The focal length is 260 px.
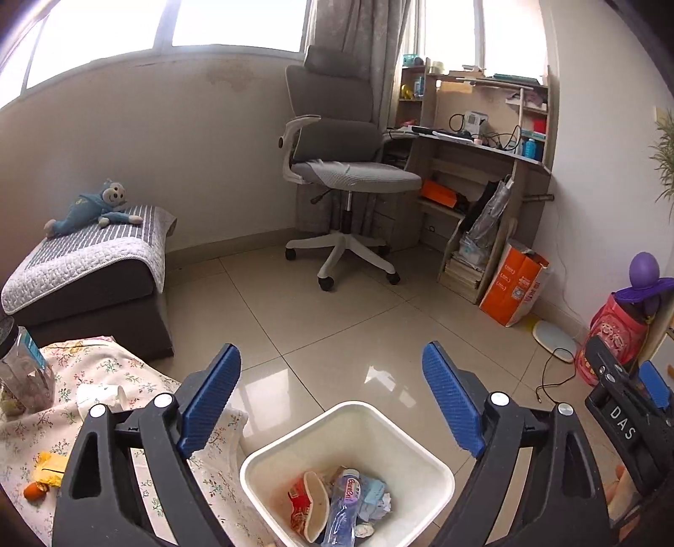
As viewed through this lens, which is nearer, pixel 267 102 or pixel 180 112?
pixel 180 112

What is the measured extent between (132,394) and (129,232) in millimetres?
463

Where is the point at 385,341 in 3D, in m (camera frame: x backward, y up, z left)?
(-0.855, -0.215, -0.181)

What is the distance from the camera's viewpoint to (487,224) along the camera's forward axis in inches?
36.06

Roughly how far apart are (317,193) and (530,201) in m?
1.104

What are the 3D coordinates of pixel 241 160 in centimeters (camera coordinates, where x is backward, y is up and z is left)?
(-111.3, 57.4, 43.8)

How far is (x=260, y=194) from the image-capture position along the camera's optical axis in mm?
1267

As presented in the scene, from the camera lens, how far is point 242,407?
23.31 inches

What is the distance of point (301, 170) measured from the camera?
1.007 m

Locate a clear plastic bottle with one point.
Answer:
[343,513]

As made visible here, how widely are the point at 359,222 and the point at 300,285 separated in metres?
0.597

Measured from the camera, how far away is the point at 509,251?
0.895 m

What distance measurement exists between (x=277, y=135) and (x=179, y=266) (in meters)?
0.828

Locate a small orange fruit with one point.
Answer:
(36,491)

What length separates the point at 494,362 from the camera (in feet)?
2.541

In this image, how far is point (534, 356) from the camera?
2.589 ft

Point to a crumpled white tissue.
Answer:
(101, 393)

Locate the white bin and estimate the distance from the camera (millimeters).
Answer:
[270, 459], 281 millimeters

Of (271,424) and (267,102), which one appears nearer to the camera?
(271,424)

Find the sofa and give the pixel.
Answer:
[84, 269]

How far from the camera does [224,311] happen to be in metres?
0.916

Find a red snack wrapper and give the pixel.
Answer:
(300,503)

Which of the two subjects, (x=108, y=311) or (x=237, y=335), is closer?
(x=108, y=311)
